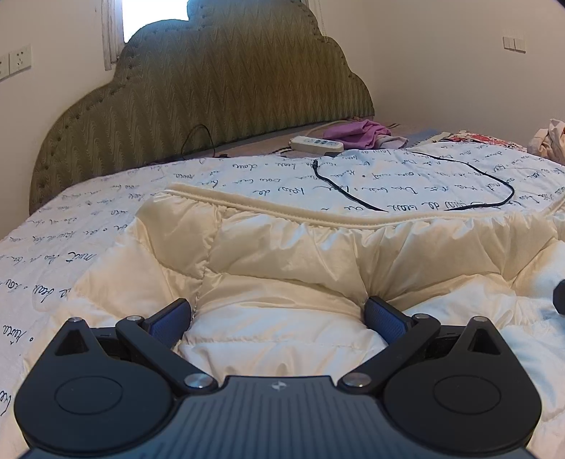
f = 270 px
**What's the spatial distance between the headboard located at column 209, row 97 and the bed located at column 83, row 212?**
73.1 centimeters or so.

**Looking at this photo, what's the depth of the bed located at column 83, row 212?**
The camera is 38.9 centimeters from the bed located at column 83, row 212.

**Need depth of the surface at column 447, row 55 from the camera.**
I'd estimate 131.7 centimeters.

